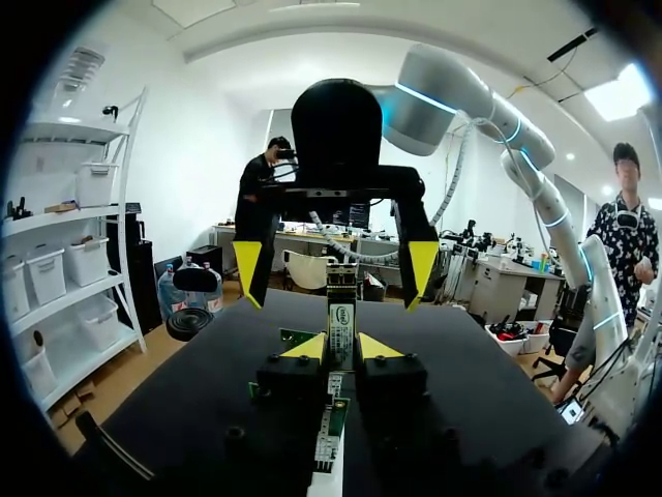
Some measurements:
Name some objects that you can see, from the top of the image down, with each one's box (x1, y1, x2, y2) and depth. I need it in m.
- white desk: [213, 226, 355, 270]; 2.464 m
- white chair: [281, 250, 338, 290]; 1.778 m
- clear water bottle: [177, 256, 206, 309]; 1.619 m
- clear water bottle: [204, 262, 222, 313]; 1.667 m
- clear water bottle: [157, 264, 187, 319]; 1.420 m
- black office chair: [166, 268, 218, 342]; 0.927 m
- white storage bin: [485, 325, 528, 357]; 1.290 m

